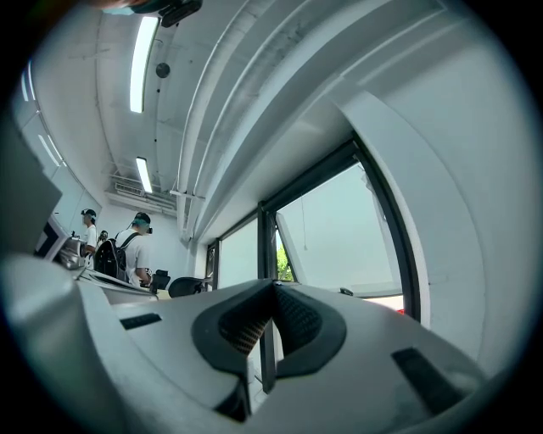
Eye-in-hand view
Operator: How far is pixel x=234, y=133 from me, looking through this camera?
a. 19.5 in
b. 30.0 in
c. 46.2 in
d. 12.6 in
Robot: b.
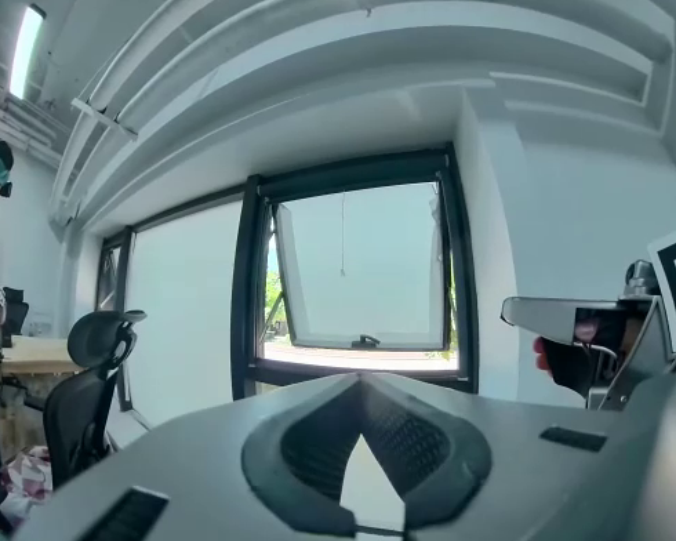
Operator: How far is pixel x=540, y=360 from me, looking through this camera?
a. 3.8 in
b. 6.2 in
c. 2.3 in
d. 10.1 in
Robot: b.
